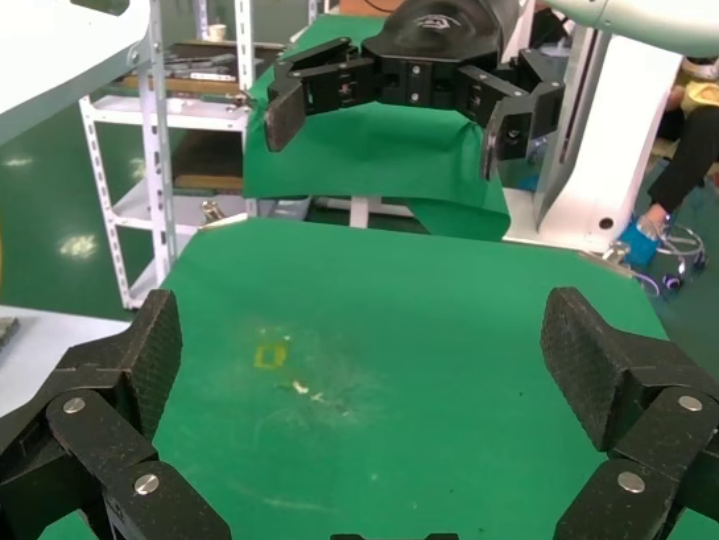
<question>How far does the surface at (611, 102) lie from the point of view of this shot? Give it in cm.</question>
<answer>201 cm</answer>
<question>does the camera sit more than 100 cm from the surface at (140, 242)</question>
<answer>yes</answer>
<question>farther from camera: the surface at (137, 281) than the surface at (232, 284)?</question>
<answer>yes</answer>
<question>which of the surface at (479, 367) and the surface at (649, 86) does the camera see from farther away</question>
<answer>the surface at (649, 86)</answer>
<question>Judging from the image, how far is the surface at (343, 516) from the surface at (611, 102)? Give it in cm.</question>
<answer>193 cm</answer>
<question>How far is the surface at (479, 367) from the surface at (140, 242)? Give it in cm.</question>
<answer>196 cm</answer>
